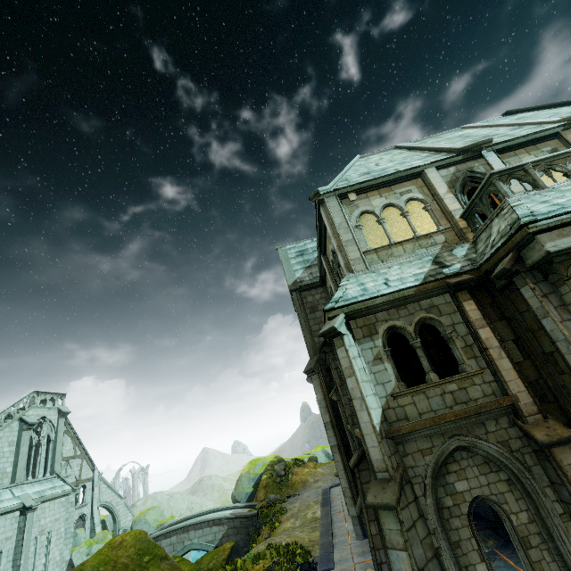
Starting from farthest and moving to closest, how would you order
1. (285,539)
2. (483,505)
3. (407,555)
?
(285,539)
(483,505)
(407,555)

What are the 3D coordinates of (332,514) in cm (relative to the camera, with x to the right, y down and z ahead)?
(308, 1503, 1875)

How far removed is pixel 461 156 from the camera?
1218cm

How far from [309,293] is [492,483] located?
564 inches

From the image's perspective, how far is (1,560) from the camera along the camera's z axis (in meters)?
17.7

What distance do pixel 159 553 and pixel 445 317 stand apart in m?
16.5

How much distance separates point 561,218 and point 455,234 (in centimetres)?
418

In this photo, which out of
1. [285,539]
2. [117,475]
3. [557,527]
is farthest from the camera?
[117,475]

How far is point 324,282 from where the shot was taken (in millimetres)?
19578

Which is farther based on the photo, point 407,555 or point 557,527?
point 557,527

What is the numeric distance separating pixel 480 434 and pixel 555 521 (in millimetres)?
2092

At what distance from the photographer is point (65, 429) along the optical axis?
29219mm

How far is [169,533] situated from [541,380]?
30.7m

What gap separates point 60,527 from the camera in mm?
21750

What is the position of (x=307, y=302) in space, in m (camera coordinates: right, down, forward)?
(1.53, 1.16, 20.02)

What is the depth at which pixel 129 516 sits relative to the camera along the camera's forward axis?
34.3m

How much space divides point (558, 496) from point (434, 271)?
611 cm

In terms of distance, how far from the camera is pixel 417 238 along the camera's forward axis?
36.2 ft

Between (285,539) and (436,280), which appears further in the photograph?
(285,539)

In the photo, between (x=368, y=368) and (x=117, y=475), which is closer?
(x=368, y=368)

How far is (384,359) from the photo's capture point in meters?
8.31

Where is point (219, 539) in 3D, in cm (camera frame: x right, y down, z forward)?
(-557, 2155, 2423)

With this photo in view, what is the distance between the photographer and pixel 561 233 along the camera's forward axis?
674cm
